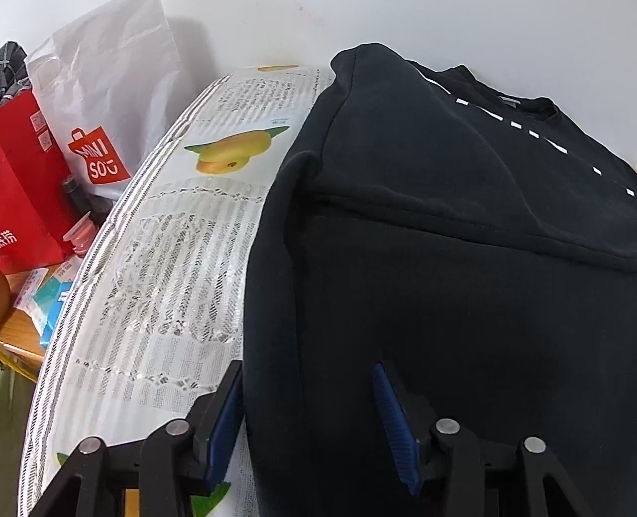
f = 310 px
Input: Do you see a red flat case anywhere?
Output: no
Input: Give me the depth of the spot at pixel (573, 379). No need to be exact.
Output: 11 cm
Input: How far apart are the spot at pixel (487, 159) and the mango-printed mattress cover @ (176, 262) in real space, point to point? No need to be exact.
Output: 22 cm
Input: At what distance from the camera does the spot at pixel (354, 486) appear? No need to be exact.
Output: 9 cm
